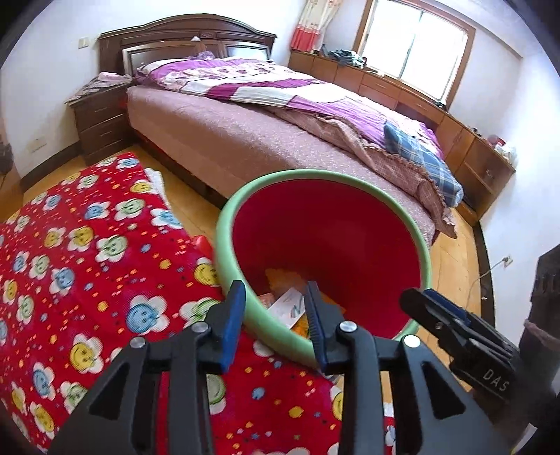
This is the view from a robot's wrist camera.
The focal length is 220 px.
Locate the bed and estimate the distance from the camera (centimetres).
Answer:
(280, 140), 64.1 centimeters
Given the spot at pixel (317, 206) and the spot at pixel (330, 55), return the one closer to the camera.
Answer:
the spot at pixel (317, 206)
